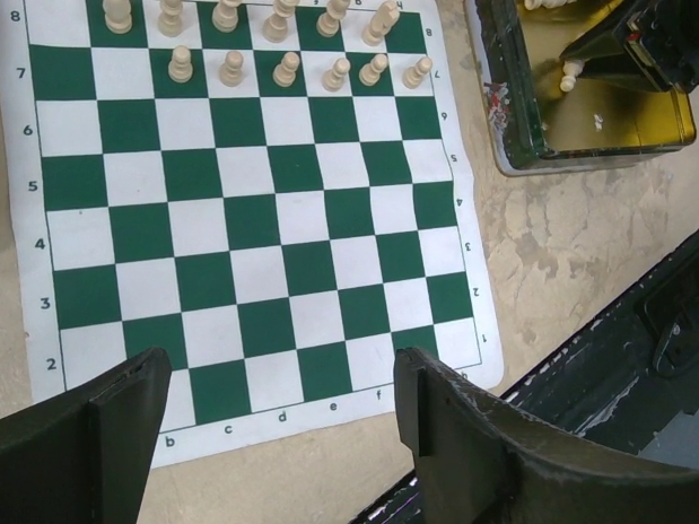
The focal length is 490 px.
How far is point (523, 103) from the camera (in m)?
0.37
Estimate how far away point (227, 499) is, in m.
0.31
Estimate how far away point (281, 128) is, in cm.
35.5
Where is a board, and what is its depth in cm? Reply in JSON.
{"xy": [247, 225], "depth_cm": 33.8}
